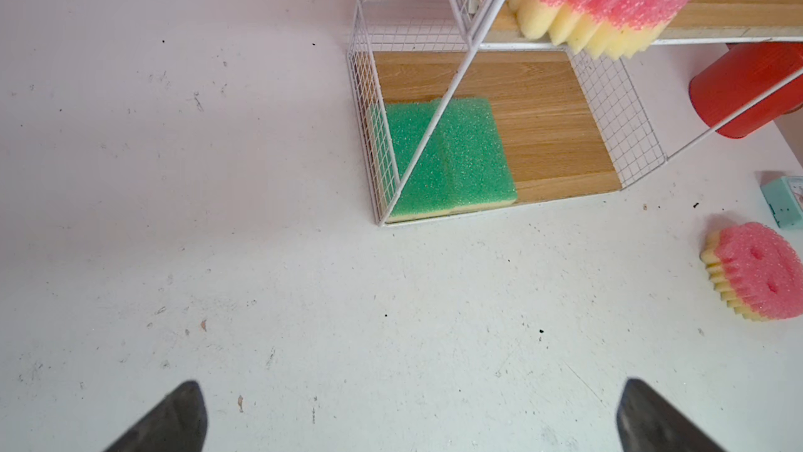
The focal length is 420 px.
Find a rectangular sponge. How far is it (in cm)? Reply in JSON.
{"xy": [459, 179], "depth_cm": 41.5}
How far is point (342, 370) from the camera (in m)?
0.35
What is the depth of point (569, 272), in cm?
43.8
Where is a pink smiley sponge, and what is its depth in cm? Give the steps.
Pixel: (755, 267)
Edges: (717, 291), (797, 256)
Size in pixels = √((797 − 717)² + (291 − 256)²) = 87 px
True size ≈ 10.0 cm
Depth = focal length × true size / size in pixels = 420 × 10.0 / 87 = 48.3 cm
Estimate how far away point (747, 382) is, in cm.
43.6
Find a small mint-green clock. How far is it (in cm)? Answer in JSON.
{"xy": [792, 195], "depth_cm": 53.2}
